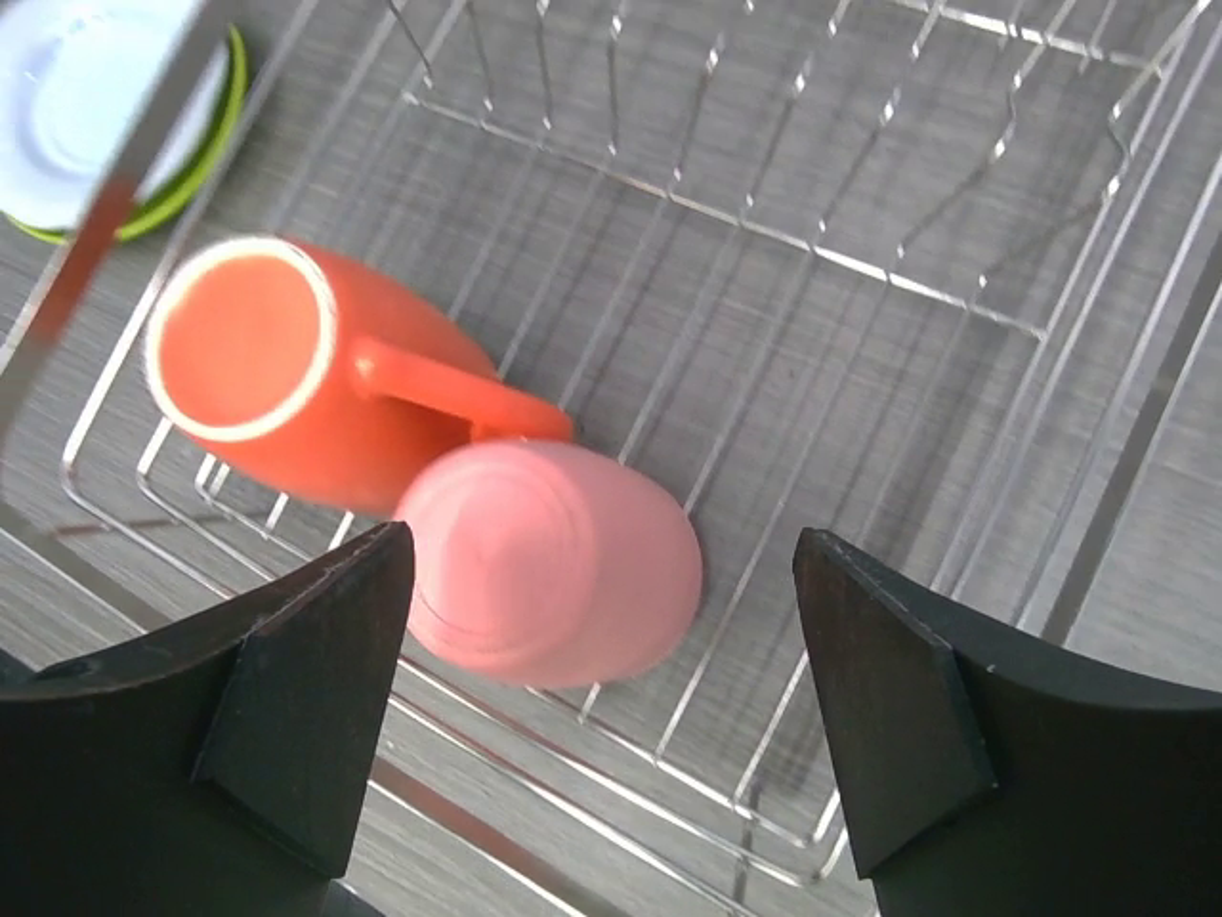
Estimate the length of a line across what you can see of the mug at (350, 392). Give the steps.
True size ≈ 7.2 cm
Endpoints: (294, 494), (408, 288)
Size in the image = √((408 - 294)² + (494 - 288)²) = 235 px
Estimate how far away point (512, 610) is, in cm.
17.3
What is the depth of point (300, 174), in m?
0.35
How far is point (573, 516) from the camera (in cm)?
17.8
